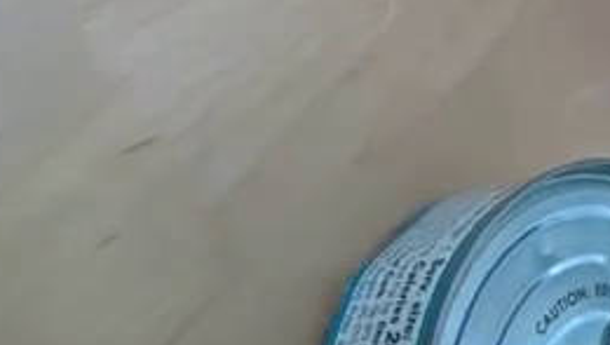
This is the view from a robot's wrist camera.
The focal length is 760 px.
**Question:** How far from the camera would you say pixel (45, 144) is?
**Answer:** Roughly 121 millimeters.

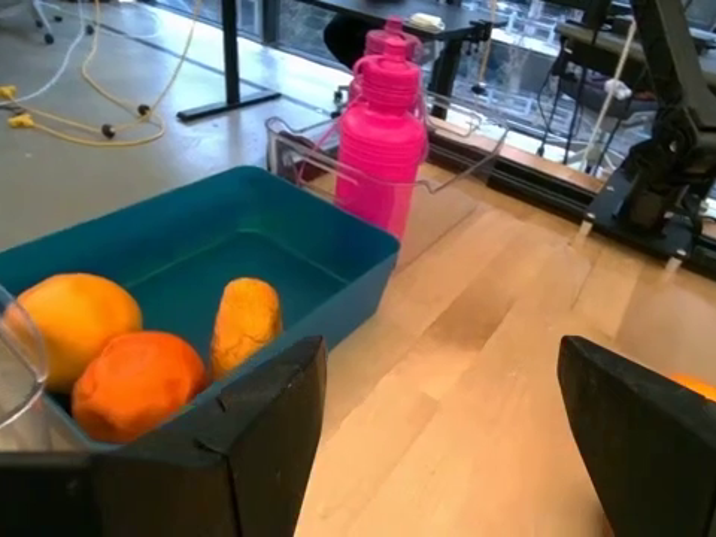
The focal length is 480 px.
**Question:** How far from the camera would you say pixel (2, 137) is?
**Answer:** Roughly 2282 millimeters.

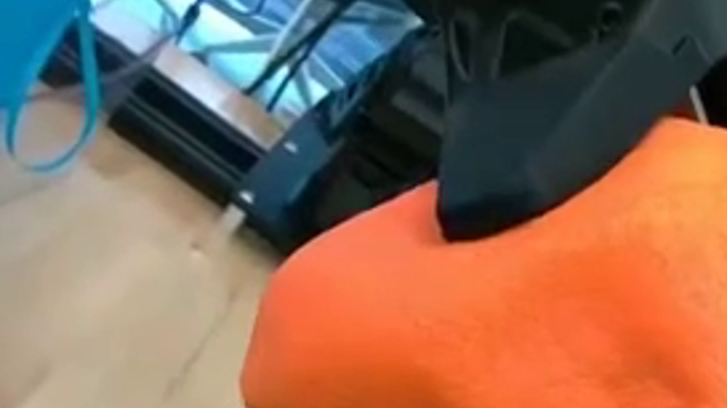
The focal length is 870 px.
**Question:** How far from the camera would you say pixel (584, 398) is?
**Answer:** Roughly 88 millimeters.

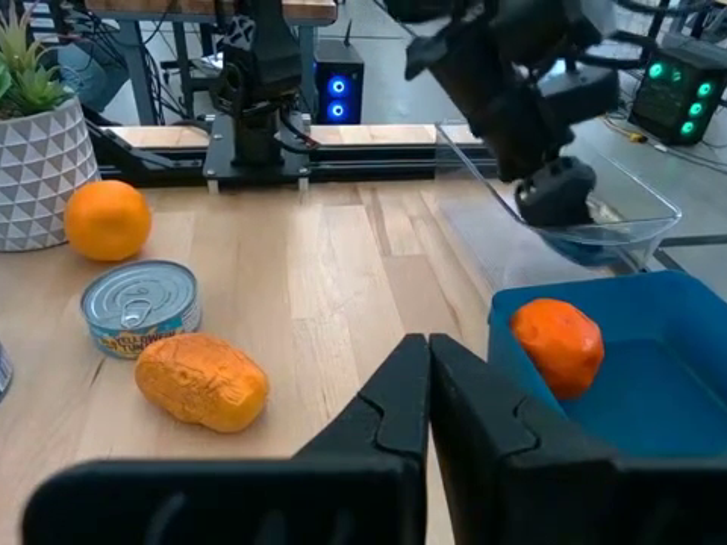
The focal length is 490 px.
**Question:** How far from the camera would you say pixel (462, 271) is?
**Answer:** Roughly 493 millimeters.

